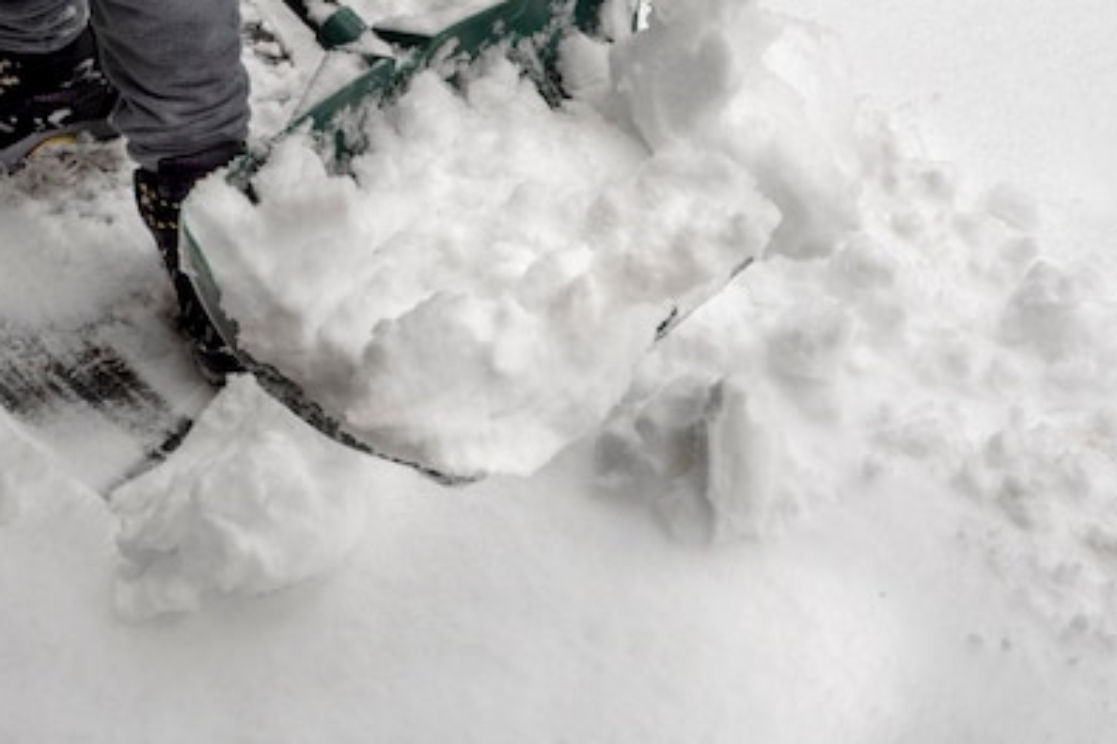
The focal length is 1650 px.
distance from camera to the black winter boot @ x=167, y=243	5.0 feet.
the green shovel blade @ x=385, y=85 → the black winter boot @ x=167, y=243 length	1.2 feet.
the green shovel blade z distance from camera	4.1 feet.
